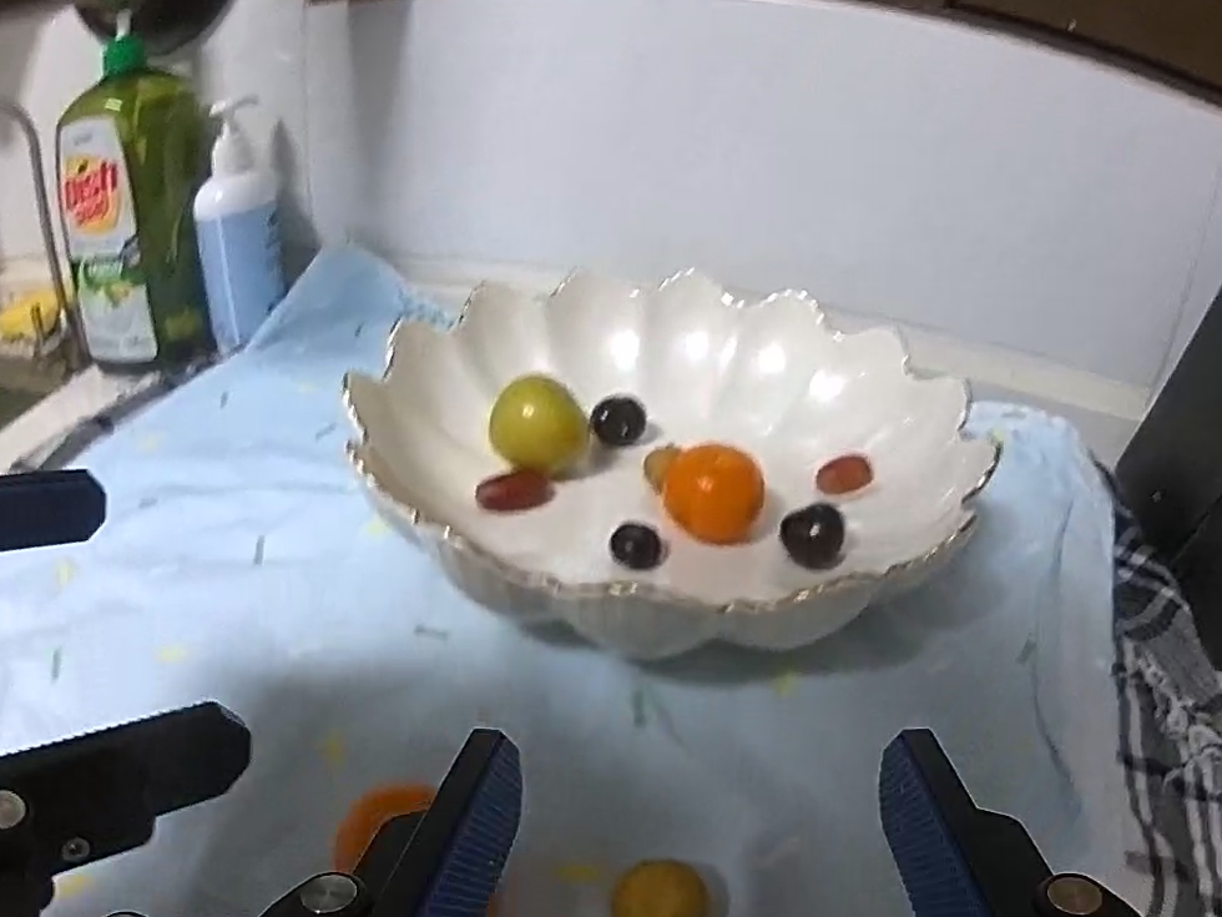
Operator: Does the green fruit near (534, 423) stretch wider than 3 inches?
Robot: no
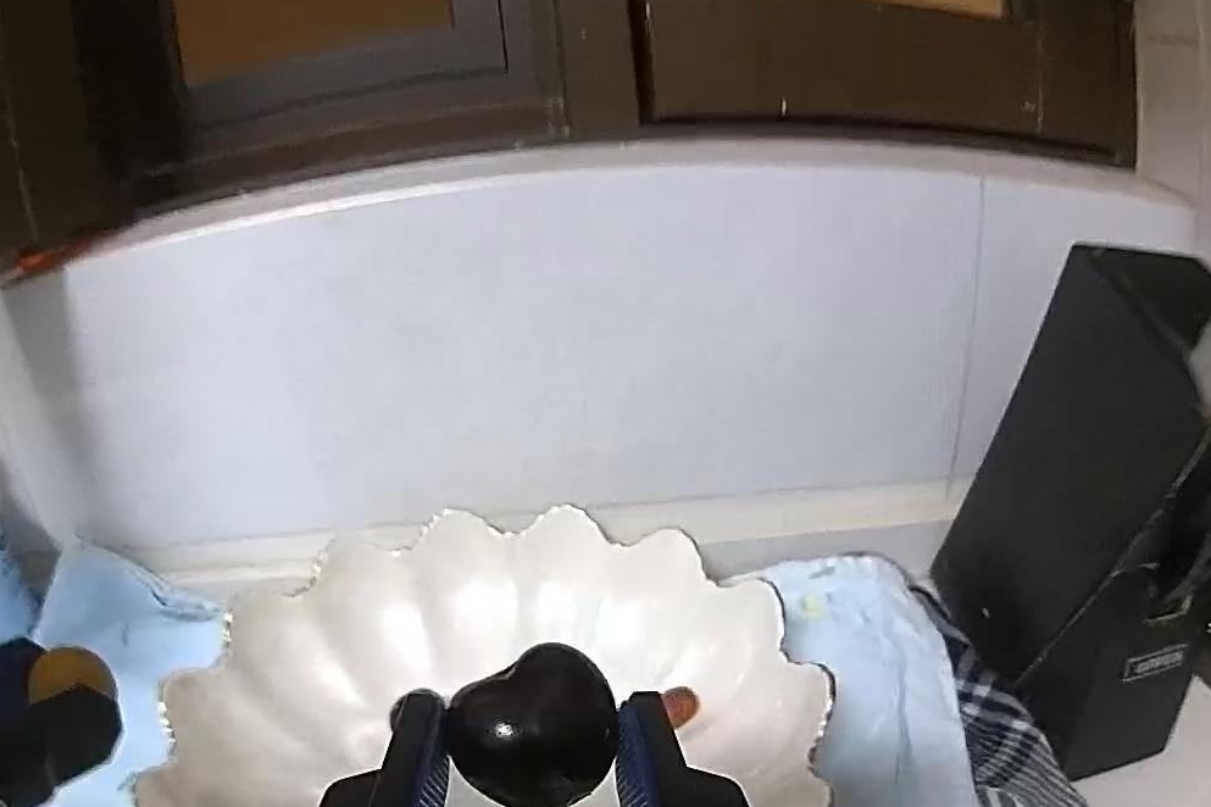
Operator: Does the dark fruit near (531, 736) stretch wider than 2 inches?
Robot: no
